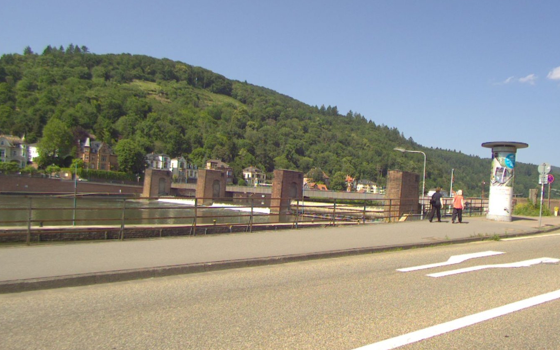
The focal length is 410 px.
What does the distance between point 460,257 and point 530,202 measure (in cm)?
2528

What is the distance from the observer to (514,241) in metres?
13.5

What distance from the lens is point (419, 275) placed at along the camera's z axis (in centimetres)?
763

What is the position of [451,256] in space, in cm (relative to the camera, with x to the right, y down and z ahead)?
(431, 196, 1008)

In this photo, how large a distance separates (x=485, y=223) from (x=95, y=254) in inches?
657

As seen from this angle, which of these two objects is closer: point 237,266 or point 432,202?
point 237,266

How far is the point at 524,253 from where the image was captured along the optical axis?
35.4 feet

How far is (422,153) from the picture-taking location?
22.3m

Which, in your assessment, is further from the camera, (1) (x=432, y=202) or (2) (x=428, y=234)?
(1) (x=432, y=202)

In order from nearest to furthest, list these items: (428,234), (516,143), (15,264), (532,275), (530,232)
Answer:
1. (15,264)
2. (532,275)
3. (428,234)
4. (530,232)
5. (516,143)

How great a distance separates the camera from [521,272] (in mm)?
7985

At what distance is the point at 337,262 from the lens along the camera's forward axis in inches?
352

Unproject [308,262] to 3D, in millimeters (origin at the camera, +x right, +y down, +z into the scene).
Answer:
(625, 1841, 8856)

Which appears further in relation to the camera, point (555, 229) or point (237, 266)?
point (555, 229)

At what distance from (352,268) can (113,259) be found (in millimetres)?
4652

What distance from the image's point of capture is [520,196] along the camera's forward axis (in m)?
32.7

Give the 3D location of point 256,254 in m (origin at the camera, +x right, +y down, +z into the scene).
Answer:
(-0.51, 1.68, 8.83)

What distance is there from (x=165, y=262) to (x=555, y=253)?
1022 centimetres

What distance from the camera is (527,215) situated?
25.1m

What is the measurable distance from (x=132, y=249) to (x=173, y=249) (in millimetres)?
833

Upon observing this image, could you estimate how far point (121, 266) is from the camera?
7.35 m

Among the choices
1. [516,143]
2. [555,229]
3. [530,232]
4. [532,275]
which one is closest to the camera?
[532,275]

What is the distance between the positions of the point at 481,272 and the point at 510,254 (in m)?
3.24
